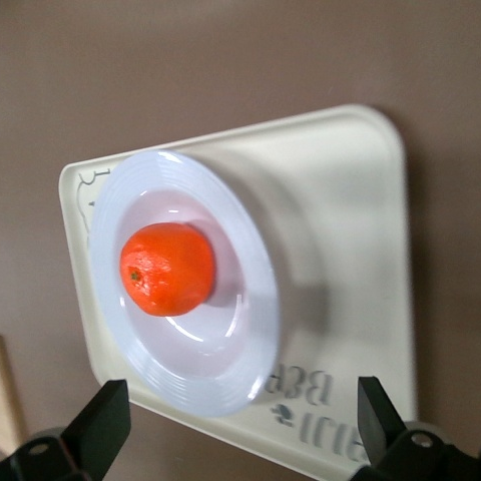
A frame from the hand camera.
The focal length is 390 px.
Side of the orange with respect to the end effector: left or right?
Left
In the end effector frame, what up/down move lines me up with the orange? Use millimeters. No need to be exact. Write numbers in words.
Twenty-six millimetres up
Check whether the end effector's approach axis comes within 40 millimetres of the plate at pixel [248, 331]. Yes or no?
Yes
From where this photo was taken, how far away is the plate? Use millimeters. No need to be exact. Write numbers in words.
Three hundred ten millimetres
